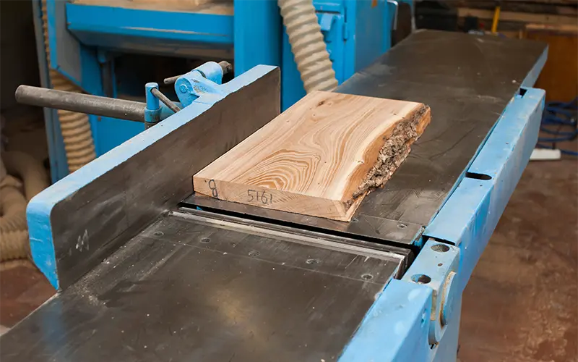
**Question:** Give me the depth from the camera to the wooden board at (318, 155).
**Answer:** About 174 cm from the camera.

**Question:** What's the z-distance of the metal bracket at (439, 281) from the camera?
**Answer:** Maybe 144 cm.

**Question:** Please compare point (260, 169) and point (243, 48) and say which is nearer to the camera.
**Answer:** Should be point (260, 169).

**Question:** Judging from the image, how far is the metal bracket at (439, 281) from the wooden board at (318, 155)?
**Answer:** I'd say 39 cm.

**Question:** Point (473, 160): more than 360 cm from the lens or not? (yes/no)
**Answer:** no

